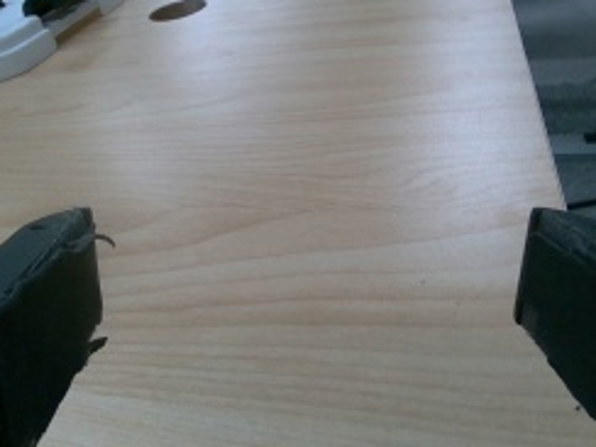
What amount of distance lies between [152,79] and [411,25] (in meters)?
0.16

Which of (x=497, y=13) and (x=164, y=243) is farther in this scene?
(x=497, y=13)

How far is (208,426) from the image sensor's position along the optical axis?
5.50 inches

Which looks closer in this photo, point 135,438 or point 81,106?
point 135,438

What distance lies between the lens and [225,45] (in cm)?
35.0

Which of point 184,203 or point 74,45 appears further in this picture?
point 74,45

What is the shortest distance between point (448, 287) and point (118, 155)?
0.17 meters

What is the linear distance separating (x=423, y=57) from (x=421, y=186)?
115mm

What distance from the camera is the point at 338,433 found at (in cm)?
13.4

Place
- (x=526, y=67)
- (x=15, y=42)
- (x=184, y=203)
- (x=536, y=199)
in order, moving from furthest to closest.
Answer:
(x=15, y=42), (x=526, y=67), (x=184, y=203), (x=536, y=199)

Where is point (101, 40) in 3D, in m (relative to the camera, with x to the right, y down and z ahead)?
(-0.153, -0.143, 0.399)

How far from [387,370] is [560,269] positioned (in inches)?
2.81

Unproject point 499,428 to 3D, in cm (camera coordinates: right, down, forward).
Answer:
(4.7, 4.8, 12.9)

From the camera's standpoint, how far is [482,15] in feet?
1.05

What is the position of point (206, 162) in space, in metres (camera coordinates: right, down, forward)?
(-0.042, -0.028, 0.239)

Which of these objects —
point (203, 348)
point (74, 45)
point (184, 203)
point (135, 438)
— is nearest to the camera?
point (135, 438)

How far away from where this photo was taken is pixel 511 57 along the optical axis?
0.27 m

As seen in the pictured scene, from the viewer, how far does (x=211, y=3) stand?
1.399ft

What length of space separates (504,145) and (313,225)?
86mm

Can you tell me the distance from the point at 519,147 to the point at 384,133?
55mm

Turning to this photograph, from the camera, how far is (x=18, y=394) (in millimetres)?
67

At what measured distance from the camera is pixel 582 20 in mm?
1727

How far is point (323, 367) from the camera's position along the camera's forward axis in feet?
0.49
